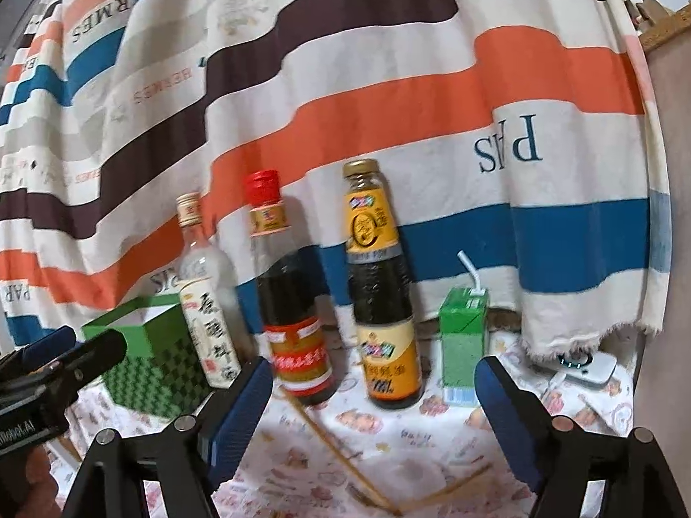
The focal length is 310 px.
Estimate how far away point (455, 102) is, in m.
0.259
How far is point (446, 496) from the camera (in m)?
0.224
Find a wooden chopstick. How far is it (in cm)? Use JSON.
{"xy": [353, 470], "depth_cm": 26.4}
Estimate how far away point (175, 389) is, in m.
0.296
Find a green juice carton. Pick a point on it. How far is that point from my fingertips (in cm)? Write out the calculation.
Where the fingertips would meet: at (377, 362), depth ≈ 12.9 cm
Green juice carton: at (462, 315), depth ≈ 26.4 cm
Forward = object depth - fingertip depth = 26.4 - 12.9 = 13.5 cm
Right of the fingertips ≈ 7.6 cm
Down from the fingertips ≈ -0.2 cm
Straight-line distance = √(forward² + right² + down²) = √(13.5² + 7.6² + (-0.2)²) = 15.5 cm
